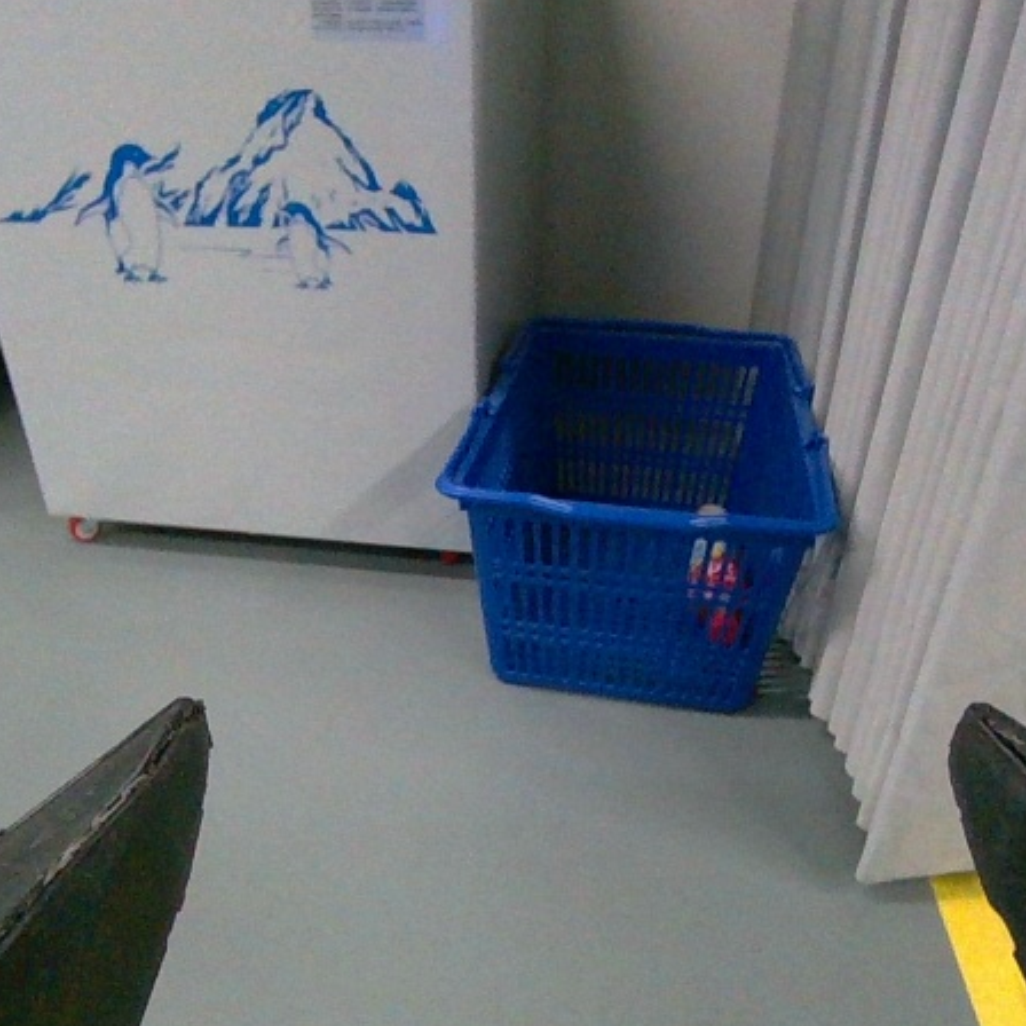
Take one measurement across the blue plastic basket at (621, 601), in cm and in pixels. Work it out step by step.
True size ≈ 30.7 cm
Edge pixels: (444, 490), (822, 531)
Apparent size = √((822 − 444)² + (531 − 490)²) = 380 px
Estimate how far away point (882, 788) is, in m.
0.69
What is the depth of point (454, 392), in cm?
89.7
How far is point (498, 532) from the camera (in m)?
0.81
